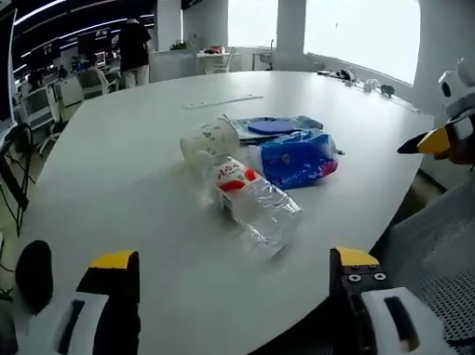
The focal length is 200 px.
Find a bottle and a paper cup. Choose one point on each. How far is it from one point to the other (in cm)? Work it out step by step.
Bottle: pixel (253, 201), depth ≈ 20.4 cm
Paper cup: pixel (216, 138), depth ≈ 31.0 cm
Difference in the image plane ≈ 9.5 cm
Depth difference = 31.0 - 20.4 = 10.6 cm
Straight-line distance = sqrt(difference in the image plane^2 + depth difference^2) = sqrt(9.5^2 + 10.6^2) = 14.2 cm
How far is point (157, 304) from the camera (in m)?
0.146
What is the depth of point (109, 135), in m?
0.445
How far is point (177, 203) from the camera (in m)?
0.263
